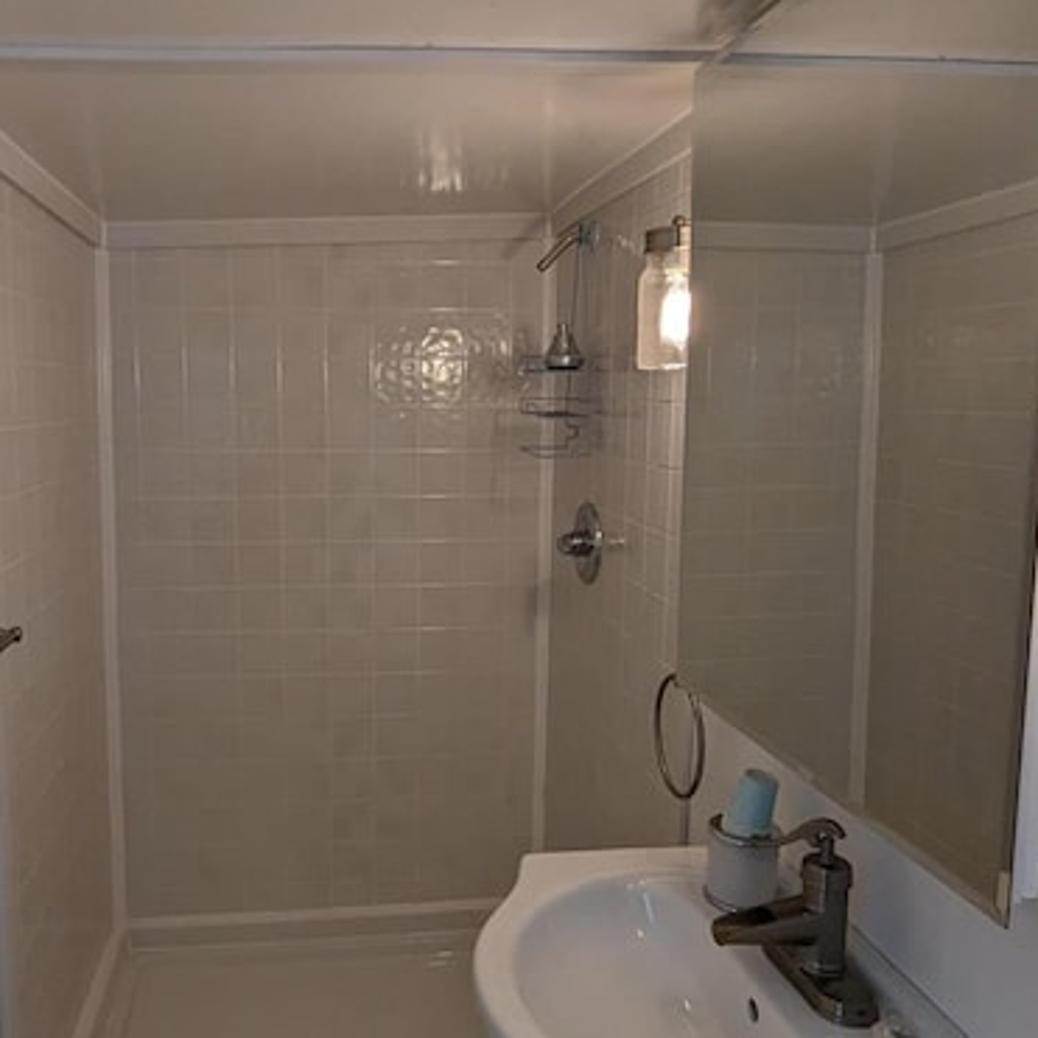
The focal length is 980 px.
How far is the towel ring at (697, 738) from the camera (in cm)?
163.6
